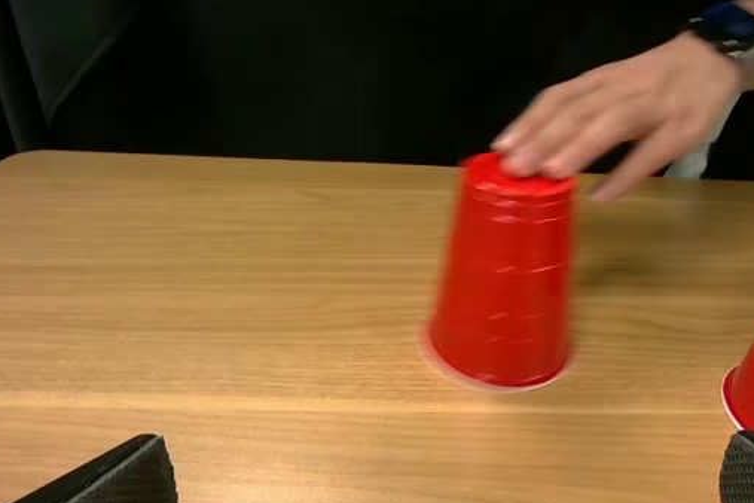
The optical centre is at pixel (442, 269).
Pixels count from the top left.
1. What would the coordinates of the red plastic cup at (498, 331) be in the camera's reference frame (x right, y down, z forward), in mm?
[31, 34, 320]
2. The camera defines the axes x right, y down, z forward. What's the position of the watch relative to it in mm?
[186, -149, 364]
